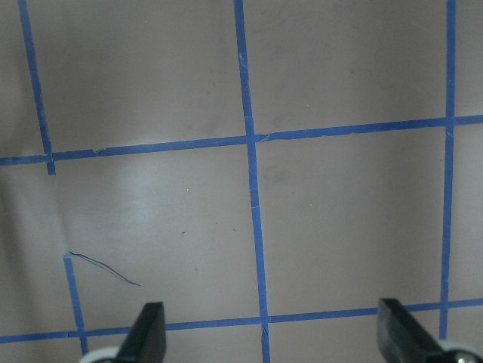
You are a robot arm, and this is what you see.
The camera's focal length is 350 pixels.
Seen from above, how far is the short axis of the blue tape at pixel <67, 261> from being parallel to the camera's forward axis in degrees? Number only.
86
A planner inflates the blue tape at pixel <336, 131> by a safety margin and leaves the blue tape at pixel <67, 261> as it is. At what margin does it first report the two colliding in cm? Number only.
27.9
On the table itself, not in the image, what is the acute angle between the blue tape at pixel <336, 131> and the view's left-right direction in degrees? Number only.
5
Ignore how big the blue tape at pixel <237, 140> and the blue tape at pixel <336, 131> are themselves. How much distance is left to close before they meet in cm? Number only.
1.5
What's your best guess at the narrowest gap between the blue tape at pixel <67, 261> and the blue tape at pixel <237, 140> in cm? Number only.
12.0
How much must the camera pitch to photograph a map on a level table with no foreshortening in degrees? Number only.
11
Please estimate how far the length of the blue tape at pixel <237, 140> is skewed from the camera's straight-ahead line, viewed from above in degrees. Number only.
84
